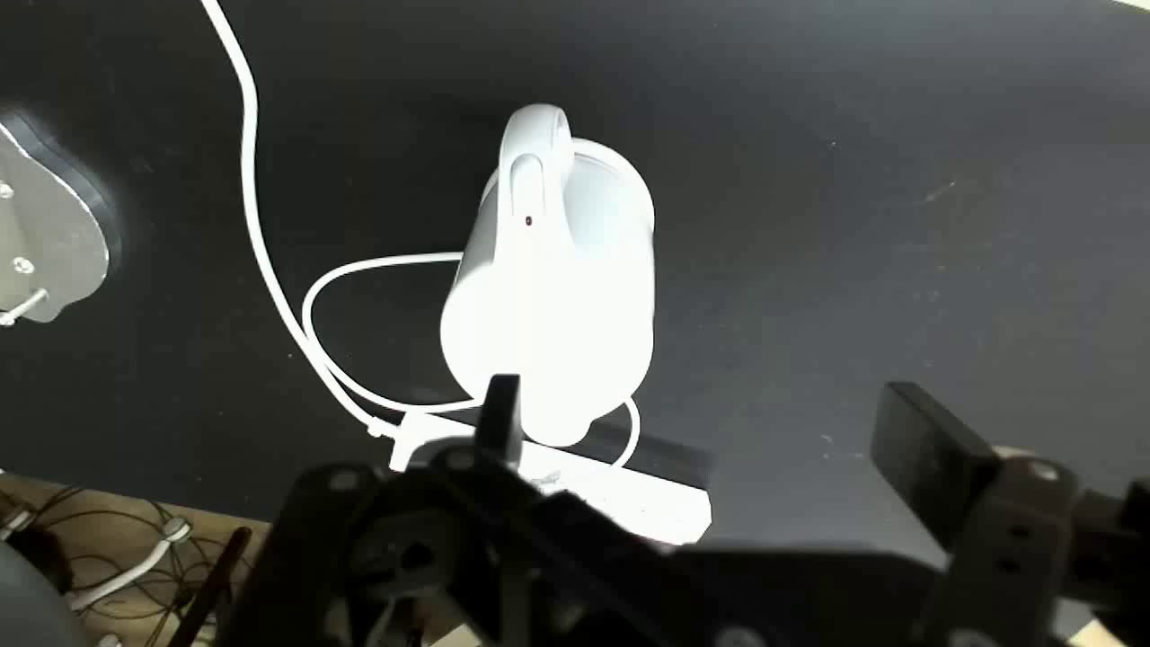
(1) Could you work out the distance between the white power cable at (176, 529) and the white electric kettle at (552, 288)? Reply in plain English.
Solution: Roughly 205.8 cm in a straight line.
